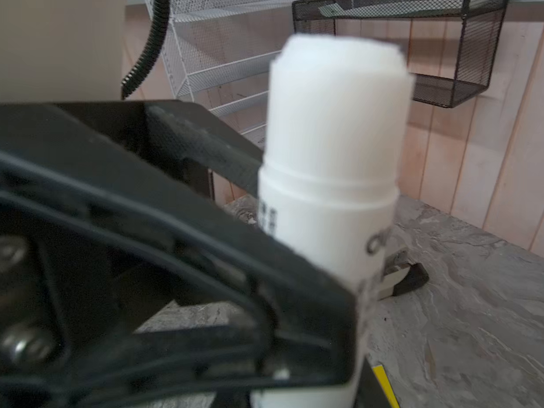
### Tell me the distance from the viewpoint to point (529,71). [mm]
Approx. 396 mm.

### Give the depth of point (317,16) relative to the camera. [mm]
Approx. 510 mm.

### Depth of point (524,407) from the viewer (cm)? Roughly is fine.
Approx. 32 cm.

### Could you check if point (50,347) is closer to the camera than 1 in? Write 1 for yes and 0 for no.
0

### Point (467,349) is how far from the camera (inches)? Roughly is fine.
Approx. 15 in.

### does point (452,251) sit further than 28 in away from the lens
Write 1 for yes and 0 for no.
0

